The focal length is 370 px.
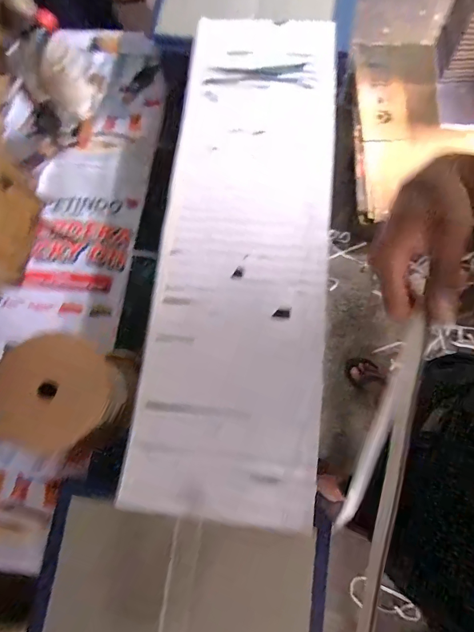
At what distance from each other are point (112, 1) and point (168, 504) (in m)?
1.949

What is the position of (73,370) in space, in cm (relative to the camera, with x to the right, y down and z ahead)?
(-23.4, 8.0, 53.9)

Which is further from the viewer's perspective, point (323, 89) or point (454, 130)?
point (454, 130)

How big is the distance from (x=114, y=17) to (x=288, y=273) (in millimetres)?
1800

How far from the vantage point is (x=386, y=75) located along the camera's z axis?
1573 mm

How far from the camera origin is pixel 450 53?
1.394 meters

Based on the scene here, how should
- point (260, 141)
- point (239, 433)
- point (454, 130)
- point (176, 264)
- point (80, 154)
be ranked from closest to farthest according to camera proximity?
point (239, 433) → point (176, 264) → point (260, 141) → point (80, 154) → point (454, 130)

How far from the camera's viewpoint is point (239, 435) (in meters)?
0.388

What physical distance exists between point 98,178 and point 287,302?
472mm

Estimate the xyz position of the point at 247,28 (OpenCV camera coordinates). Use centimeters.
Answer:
(1.7, -41.9, 56.7)

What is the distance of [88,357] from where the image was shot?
552 mm

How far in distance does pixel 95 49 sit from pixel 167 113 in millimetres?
286

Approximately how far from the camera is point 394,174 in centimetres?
140.2

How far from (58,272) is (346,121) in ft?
4.221

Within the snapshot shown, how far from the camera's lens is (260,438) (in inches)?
15.24

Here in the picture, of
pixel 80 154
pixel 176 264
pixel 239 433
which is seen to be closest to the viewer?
pixel 239 433

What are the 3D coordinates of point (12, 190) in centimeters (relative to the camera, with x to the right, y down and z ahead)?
(-23.5, -13.0, 41.1)

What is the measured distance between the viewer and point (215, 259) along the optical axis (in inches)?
17.88

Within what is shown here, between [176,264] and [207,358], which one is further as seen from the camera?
[176,264]

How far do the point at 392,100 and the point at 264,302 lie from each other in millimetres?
1470

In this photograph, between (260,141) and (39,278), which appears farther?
(39,278)

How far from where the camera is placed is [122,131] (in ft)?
2.400

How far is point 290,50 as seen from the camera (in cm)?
55.3
